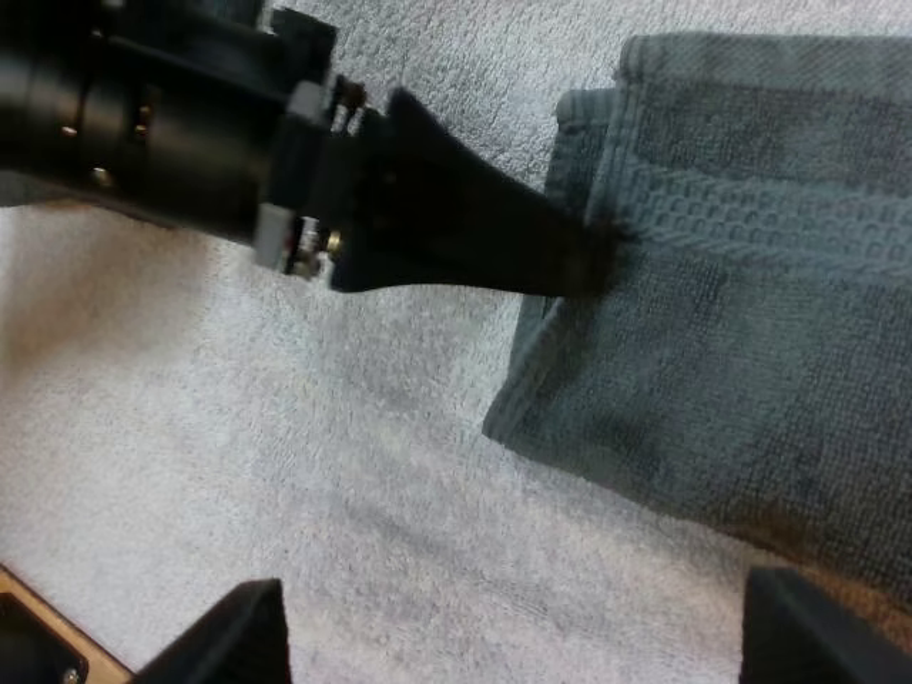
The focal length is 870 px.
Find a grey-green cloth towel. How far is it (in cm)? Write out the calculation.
Position in the image: (733, 388)
Endpoints: (698, 34), (698, 520)
Span in pixels = 520 - 34 = 486 px
Actual span ≈ 15.7 cm
Distance from the camera = focal length · actual span / span in pixels = 870 · 15.7 / 486 = 28.1 cm
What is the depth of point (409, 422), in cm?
34.0
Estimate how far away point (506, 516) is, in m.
0.318
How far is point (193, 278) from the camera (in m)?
0.407
